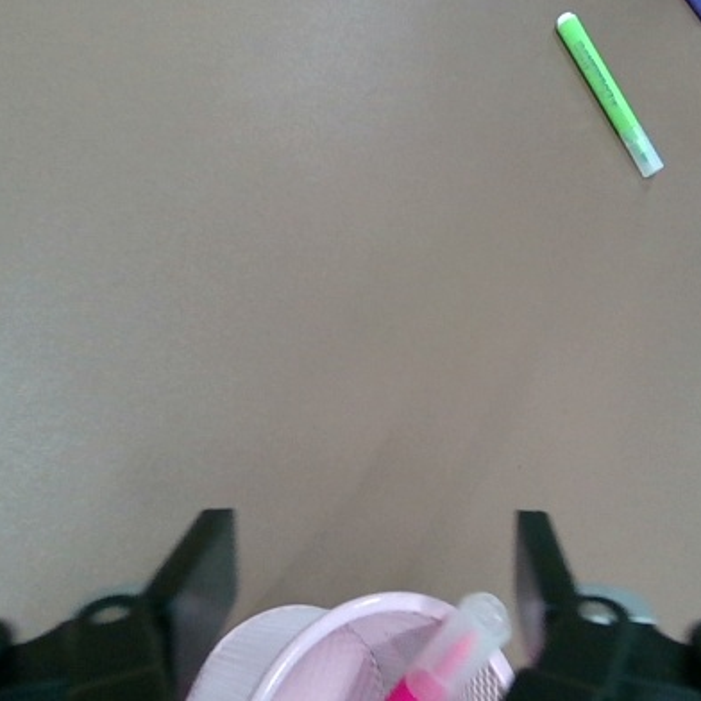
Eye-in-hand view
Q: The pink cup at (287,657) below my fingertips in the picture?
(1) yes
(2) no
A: (1) yes
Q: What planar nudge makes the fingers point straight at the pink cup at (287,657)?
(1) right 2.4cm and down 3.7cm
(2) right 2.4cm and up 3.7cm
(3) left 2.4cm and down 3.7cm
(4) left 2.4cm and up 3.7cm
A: (3) left 2.4cm and down 3.7cm
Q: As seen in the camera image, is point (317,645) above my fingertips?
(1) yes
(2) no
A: (2) no
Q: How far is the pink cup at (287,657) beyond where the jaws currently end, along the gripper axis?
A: 1.1cm
